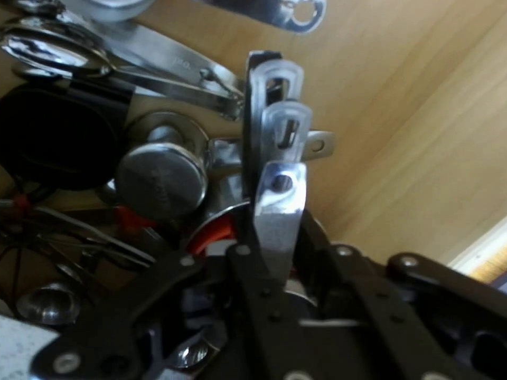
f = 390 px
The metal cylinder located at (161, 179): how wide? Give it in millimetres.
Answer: 42
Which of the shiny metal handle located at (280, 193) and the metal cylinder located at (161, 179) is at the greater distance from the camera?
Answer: metal cylinder
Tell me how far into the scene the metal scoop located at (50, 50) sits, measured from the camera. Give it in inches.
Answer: 6.8
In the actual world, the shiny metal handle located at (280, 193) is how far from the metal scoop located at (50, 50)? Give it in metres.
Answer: 0.118
